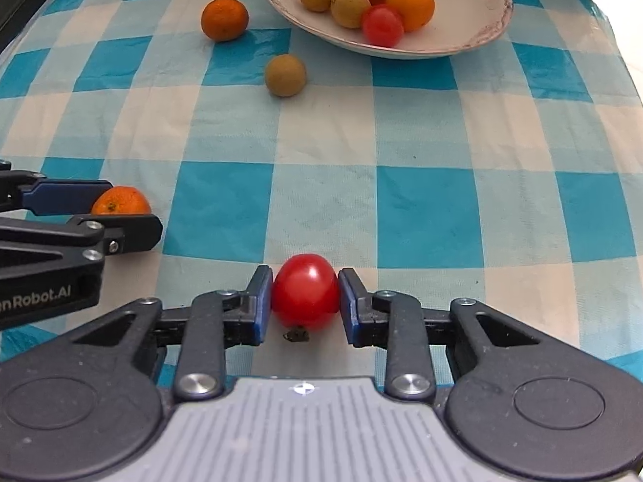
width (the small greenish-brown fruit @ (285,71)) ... 24mm
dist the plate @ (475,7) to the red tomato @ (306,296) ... 240mm
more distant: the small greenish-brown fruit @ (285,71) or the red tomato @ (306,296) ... the small greenish-brown fruit
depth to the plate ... 228mm
